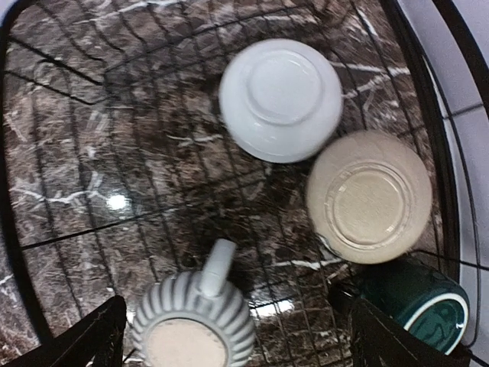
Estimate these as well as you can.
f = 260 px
Direction in the image for moving the dark green mug to the white bowl at pixel (280, 101)? Answer up or down.
up

Does a move to the right take the gripper toward the dark green mug?
yes

The dark green mug stays put; if you carried the white bowl at pixel (280, 101) there, would you move it right or left across the image?
right

i'm wondering: would 0.074 m forward take the fingertips past the white bowl at pixel (280, 101)?
no

